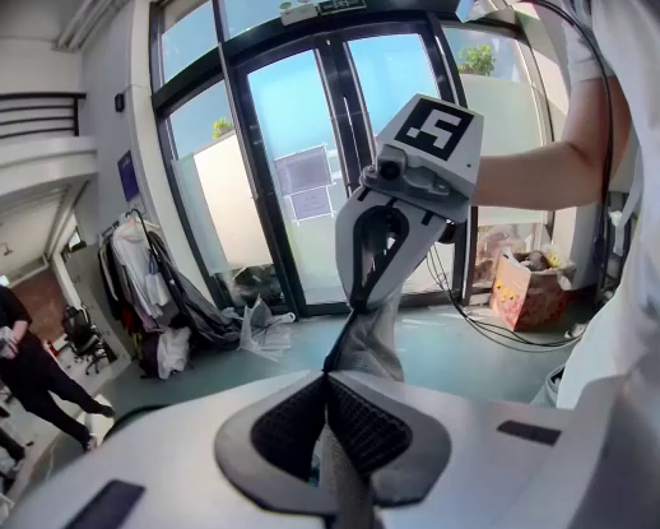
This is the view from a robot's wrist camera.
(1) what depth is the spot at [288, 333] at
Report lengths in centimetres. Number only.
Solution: 177.9
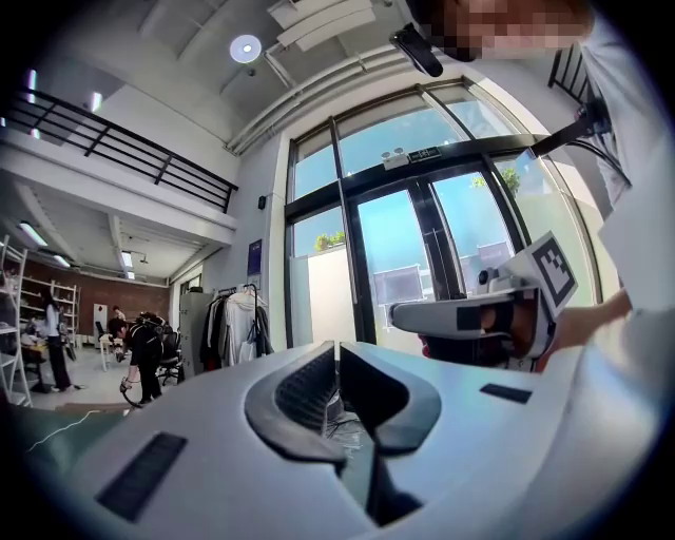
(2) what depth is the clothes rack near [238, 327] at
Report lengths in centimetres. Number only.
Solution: 139.9
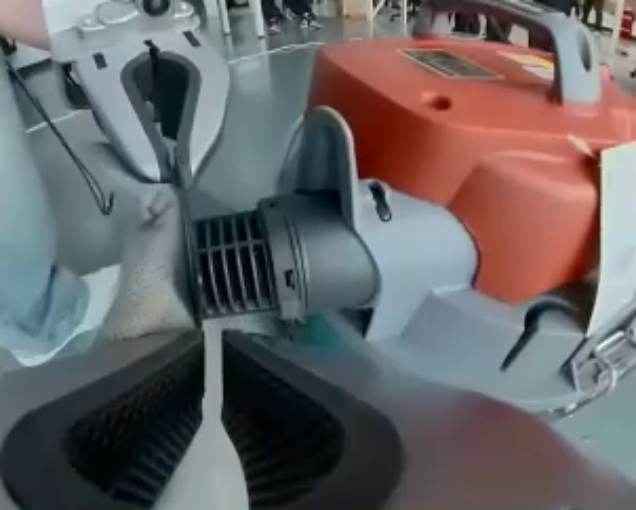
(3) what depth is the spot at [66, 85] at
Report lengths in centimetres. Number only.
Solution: 14.5
